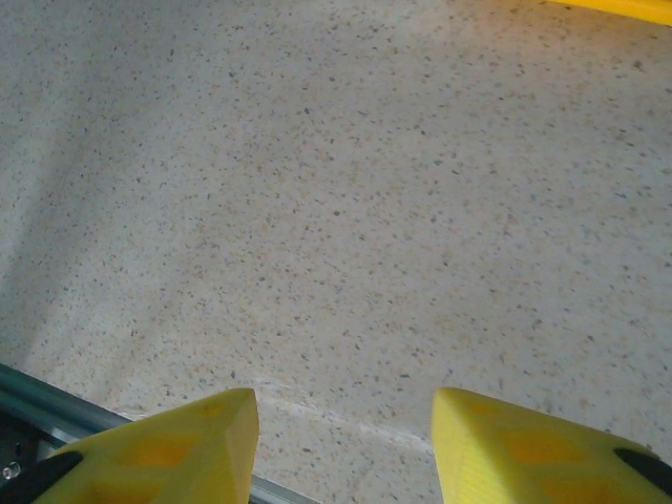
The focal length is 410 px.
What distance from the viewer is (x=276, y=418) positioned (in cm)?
28.1

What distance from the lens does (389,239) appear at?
256mm

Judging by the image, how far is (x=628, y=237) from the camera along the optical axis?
21.0cm

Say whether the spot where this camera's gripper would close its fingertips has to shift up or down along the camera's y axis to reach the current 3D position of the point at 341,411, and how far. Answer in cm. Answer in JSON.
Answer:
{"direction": "down", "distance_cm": 6.5}

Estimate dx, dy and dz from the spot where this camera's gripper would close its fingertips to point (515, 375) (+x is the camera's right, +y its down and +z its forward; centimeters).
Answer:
(9.7, 3.2, 13.5)

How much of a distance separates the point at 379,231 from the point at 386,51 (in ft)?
0.378

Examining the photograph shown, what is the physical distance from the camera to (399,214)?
25.5 cm

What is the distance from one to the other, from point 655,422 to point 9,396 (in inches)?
19.97

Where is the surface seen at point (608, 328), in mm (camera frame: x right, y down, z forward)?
(141, 37, 212)

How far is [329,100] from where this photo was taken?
0.274 metres

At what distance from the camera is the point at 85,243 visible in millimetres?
354

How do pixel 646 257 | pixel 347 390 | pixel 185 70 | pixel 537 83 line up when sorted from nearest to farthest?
1. pixel 646 257
2. pixel 537 83
3. pixel 347 390
4. pixel 185 70

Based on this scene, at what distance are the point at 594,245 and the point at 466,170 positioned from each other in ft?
0.259

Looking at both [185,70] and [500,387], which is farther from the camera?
[185,70]

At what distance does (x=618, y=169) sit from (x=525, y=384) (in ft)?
0.410

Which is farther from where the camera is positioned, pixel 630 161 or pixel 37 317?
pixel 37 317

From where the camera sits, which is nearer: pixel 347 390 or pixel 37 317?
pixel 347 390

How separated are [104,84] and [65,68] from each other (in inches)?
2.15

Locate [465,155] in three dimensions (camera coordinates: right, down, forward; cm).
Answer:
(7.5, -5.9, 24.1)

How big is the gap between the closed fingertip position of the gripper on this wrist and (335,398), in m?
0.182

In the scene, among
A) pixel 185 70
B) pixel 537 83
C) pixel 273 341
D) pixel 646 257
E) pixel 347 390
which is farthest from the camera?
pixel 185 70

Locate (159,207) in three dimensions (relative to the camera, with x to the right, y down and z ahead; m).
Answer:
(-0.142, -0.039, 0.325)

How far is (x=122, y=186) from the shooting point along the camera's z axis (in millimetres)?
340

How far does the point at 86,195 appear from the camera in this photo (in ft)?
1.165

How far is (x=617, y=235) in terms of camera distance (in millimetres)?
212

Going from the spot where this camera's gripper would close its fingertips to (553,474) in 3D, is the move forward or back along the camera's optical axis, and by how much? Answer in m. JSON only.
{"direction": "back", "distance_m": 0.036}

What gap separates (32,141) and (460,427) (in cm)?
46.2
